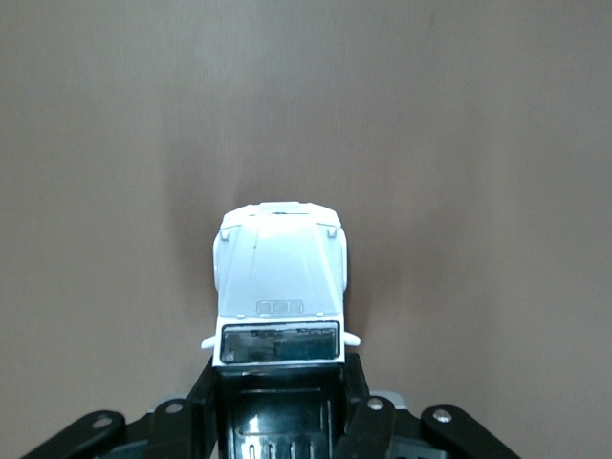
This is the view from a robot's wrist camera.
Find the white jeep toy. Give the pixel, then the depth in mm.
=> column 280, row 287, 136 mm
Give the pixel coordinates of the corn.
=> No corn in view, so I can't say.
